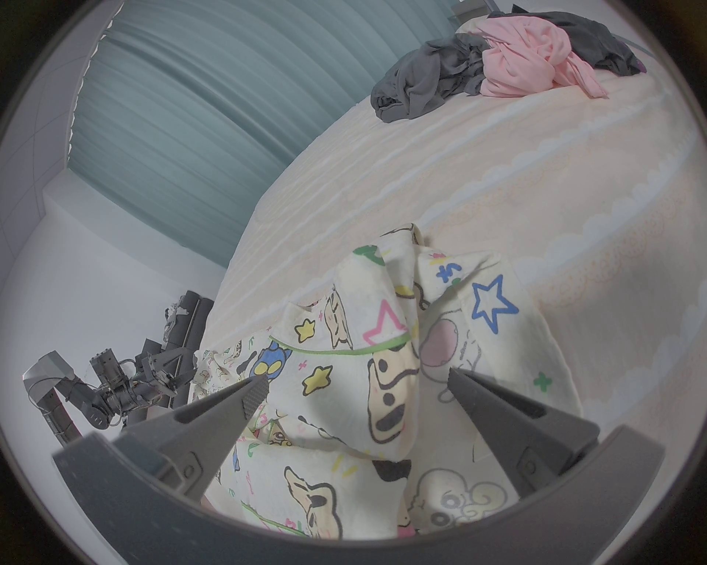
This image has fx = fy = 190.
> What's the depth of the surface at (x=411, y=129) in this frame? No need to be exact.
23 cm
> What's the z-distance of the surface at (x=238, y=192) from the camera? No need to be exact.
145 cm
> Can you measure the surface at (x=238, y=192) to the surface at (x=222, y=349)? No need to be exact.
164 cm
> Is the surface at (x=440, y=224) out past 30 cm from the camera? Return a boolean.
false
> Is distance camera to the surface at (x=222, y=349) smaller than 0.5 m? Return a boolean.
true
